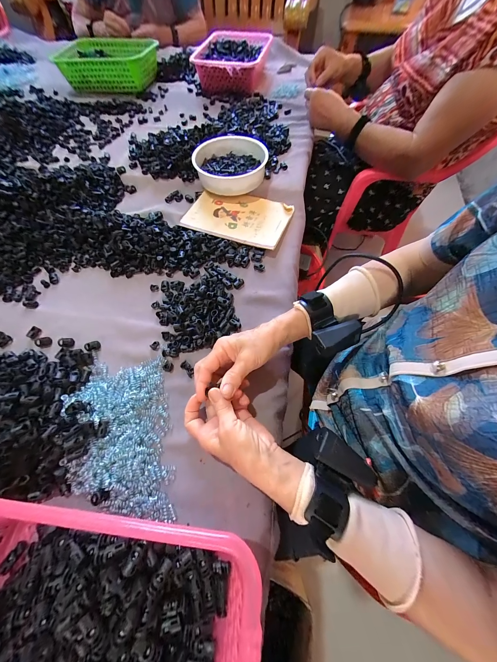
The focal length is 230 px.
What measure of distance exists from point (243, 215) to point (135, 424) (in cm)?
43.6

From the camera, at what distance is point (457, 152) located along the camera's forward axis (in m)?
0.566

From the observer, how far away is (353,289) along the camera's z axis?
317 mm

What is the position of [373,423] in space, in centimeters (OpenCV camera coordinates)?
(15.1, 11.2, 27.8)

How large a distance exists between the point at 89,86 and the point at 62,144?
0.342 metres

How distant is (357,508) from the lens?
222 mm

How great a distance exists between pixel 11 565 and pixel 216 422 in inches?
10.24

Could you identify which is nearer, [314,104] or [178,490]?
[178,490]

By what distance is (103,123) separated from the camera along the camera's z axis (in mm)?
659

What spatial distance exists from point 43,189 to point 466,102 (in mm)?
873

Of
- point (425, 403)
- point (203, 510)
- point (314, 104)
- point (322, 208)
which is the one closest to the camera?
point (425, 403)

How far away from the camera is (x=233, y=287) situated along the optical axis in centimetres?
41.2

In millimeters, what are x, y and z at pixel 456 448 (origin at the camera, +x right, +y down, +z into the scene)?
(164, 93, 181)

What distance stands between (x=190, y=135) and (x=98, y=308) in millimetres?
480

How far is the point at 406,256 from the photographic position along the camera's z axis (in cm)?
31.1

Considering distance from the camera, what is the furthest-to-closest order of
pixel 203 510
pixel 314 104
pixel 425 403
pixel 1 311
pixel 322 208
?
pixel 322 208
pixel 314 104
pixel 1 311
pixel 203 510
pixel 425 403

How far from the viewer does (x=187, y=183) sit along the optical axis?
53.5 cm

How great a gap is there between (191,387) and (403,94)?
81.5 centimetres

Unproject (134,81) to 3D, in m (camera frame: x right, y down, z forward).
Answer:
(-0.364, -0.798, 0.734)

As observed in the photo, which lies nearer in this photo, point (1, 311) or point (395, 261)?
point (395, 261)

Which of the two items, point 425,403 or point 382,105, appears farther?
point 382,105

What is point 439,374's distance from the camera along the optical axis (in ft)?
0.700

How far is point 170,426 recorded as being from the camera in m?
0.312
